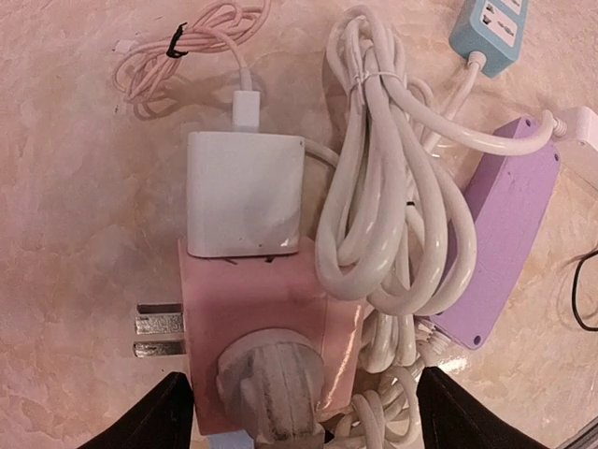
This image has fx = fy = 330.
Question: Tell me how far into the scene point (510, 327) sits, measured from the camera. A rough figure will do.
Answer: 20 cm

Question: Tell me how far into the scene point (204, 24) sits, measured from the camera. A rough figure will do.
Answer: 13 cm

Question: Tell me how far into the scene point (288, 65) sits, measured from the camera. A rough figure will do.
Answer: 19 cm

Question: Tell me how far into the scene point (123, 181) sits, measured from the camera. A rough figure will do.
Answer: 17 cm

